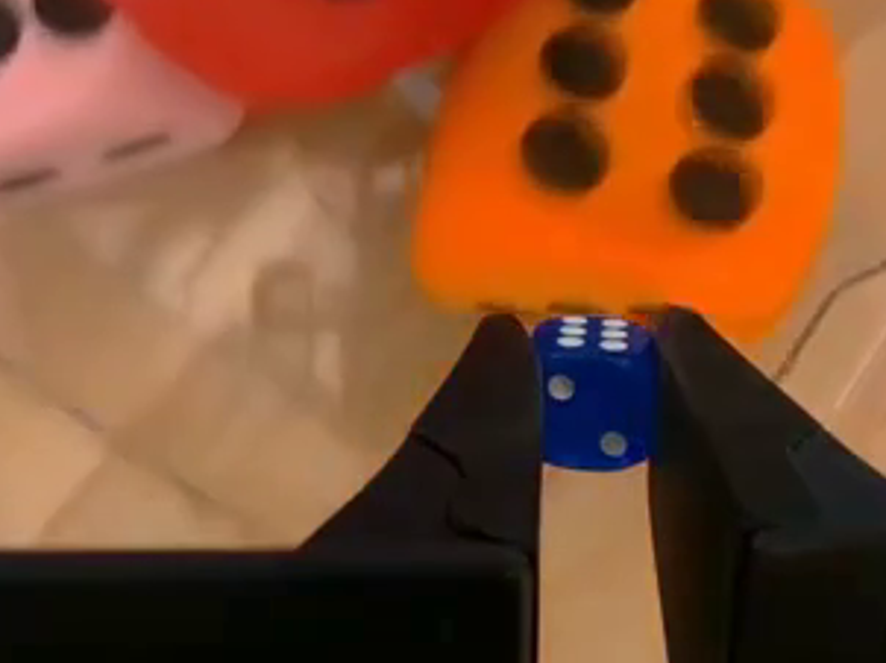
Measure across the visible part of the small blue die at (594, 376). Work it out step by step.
Actual size ≈ 1.6 cm
Edges: (594, 318), (594, 470)
Size in the image = 470 − 318 = 152 px
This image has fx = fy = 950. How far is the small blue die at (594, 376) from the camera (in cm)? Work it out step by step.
Distance from the camera = focal length × actual size / size in the image = 950 × 1.6 / 152 = 10.0 cm
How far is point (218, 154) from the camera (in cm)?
29.3
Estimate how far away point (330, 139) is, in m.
0.296
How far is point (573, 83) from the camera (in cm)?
20.2
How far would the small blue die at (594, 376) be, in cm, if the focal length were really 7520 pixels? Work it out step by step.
Distance from the camera = focal length × actual size / size in the image = 7520 × 1.6 / 152 = 79.2 cm
